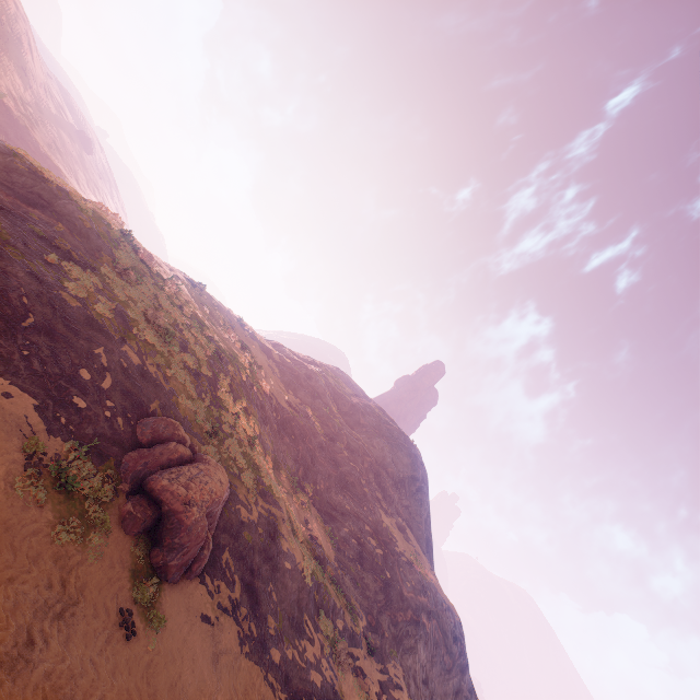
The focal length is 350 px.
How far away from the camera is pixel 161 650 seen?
379 inches

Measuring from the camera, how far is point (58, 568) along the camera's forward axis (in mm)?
8398

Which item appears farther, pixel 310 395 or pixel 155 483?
pixel 310 395

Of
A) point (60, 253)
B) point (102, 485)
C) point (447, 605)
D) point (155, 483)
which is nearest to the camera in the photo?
point (102, 485)

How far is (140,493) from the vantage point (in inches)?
478

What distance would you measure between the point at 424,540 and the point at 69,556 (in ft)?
134

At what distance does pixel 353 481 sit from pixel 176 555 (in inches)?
952

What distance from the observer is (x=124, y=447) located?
12.5 m

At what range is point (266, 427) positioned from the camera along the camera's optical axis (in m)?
26.9

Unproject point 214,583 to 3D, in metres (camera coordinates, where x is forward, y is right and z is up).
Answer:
(13.14, -5.07, -8.77)

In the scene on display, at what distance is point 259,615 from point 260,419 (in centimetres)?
1357

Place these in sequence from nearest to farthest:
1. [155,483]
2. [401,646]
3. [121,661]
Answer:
[121,661], [155,483], [401,646]

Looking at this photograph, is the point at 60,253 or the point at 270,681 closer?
the point at 270,681

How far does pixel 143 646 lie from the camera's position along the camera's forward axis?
920 centimetres

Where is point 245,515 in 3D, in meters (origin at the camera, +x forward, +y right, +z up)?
(16.45, -4.91, -7.79)

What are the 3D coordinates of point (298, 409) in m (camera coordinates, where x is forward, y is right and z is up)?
(34.72, -5.15, -5.91)

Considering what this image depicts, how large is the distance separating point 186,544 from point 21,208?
15.7 meters

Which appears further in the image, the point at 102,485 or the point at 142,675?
the point at 102,485

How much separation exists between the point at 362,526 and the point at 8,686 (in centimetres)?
2666

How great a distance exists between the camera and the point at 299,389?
3941 centimetres

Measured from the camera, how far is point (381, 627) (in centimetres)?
2333

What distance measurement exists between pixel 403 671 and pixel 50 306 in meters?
27.9

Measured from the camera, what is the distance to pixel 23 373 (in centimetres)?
1072
